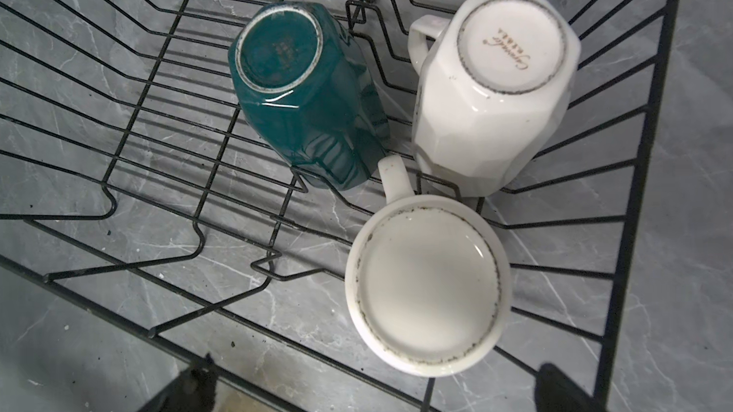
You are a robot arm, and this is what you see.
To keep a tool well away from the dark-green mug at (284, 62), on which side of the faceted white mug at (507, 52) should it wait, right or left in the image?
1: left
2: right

2

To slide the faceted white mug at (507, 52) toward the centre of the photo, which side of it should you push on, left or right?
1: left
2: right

2

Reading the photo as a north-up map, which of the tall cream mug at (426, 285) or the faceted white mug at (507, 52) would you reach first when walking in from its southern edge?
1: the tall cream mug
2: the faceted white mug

1

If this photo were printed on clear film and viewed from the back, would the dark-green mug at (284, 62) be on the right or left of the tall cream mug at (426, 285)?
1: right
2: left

1

